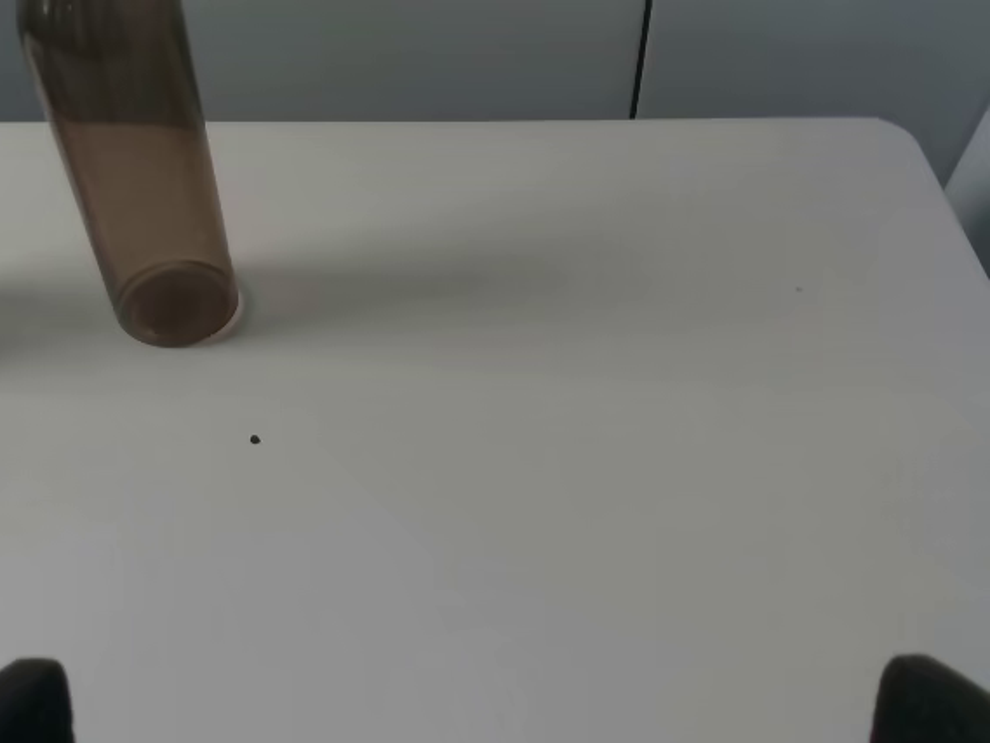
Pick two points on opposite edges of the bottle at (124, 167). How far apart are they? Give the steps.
True span ≈ 5.9 cm
Edges: (69, 179), (209, 151)
Span in pixels = √((209 - 69)² + (179 - 151)²) = 143 px
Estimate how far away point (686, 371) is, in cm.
52.2
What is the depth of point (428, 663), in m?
0.410
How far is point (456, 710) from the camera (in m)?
0.397
